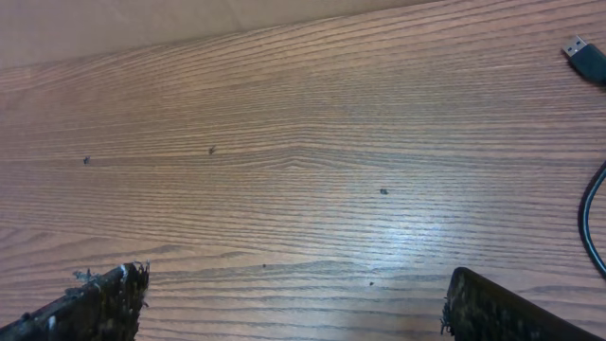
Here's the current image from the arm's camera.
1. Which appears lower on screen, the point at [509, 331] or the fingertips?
the point at [509, 331]
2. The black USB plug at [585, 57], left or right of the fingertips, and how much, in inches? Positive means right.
8.8
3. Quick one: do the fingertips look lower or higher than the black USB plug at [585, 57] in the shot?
lower
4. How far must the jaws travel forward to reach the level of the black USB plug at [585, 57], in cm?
18.4
